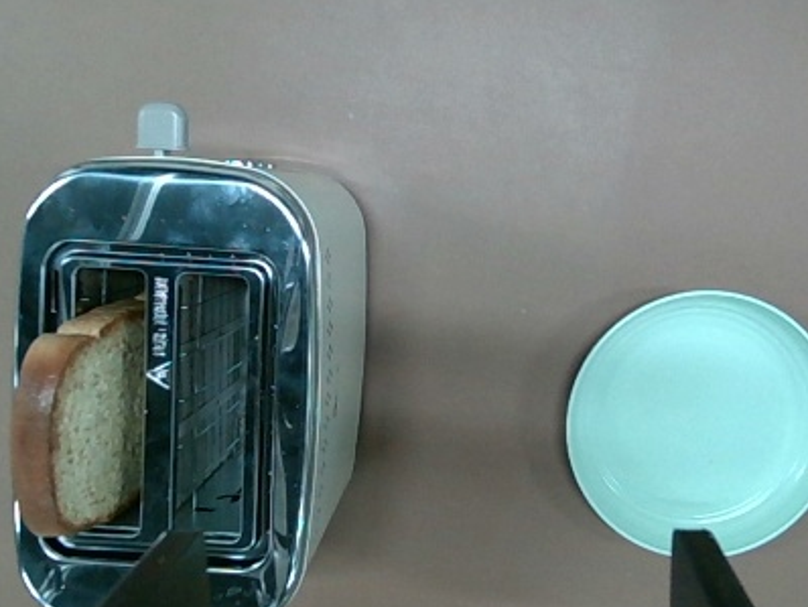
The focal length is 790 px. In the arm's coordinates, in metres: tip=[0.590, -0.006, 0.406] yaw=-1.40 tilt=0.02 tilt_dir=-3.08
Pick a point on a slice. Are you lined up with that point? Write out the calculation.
Slice: at (82, 390)
Going straight down, the gripper lands at: (479, 271)
Offset right in the image ≈ -0.186 m
Offset up in the image ≈ -0.023 m
Image right, in the arm's axes = (cos(yaw), sin(yaw)) = (cos(-1.40), sin(-1.40)) = (0.170, -0.985)
Image up, in the arm's axes = (-sin(yaw), cos(yaw)) = (0.985, 0.170)
Move = offset right × image right + offset up × image up = -0.186 × (0.170, -0.985) + (-0.023) × (0.985, 0.170) = (-0.054, 0.179) m
Target = tip + move = (0.590, -0.006) + (-0.054, 0.179) = (0.536, 0.173) m
Distance to move = √((-0.054)² + 0.179²) = 0.187 m
Lined up (within 0.02 m)? 0.187 ≥ 0.02, so no
